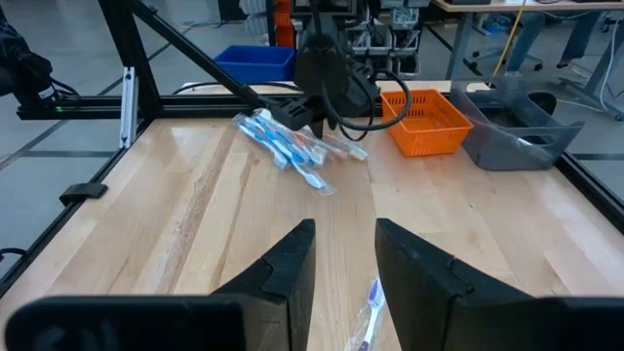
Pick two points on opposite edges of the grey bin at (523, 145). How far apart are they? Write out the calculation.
Actual size: about 19.8 cm
Opposite edges: (451, 92), (555, 160)
Apparent size = sqrt((555 - 451)^2 + (160 - 92)^2) = 124 px
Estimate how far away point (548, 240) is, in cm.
38.2
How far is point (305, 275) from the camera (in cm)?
7.5
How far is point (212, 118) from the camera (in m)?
0.641
